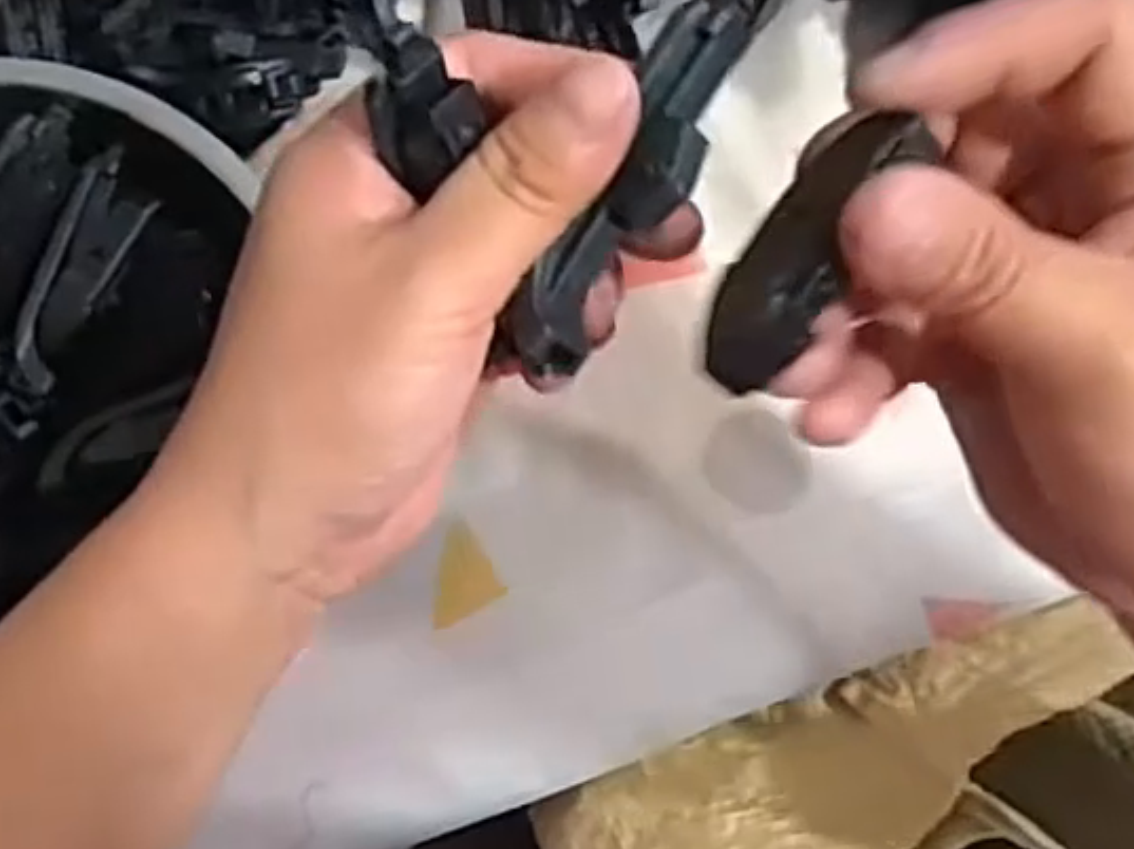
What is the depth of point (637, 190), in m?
0.227
